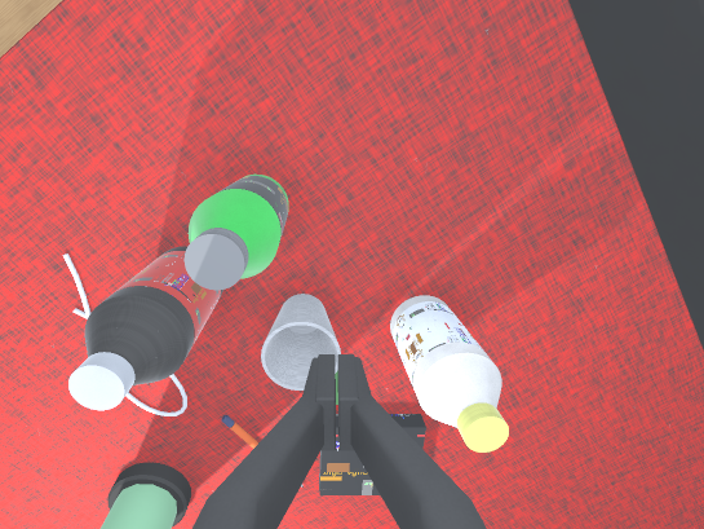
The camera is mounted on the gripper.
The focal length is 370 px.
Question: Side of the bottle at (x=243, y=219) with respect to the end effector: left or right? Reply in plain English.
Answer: To grasp the bottle at (x=243, y=219), the jaws have to slide left.

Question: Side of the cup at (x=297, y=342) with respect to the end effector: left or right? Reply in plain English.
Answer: To grasp the cup at (x=297, y=342), the jaws have to slide left.

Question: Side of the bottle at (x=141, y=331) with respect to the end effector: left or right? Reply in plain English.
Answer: To grasp the bottle at (x=141, y=331), the jaws have to slide left.

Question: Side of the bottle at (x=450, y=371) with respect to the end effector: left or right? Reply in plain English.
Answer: To grasp the bottle at (x=450, y=371), the jaws have to slide right.

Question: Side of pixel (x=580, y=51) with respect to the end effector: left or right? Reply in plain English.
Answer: To grasp pixel (x=580, y=51), the jaws have to slide right.

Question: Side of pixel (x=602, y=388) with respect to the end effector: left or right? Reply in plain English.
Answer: To grasp pixel (x=602, y=388), the jaws have to slide right.

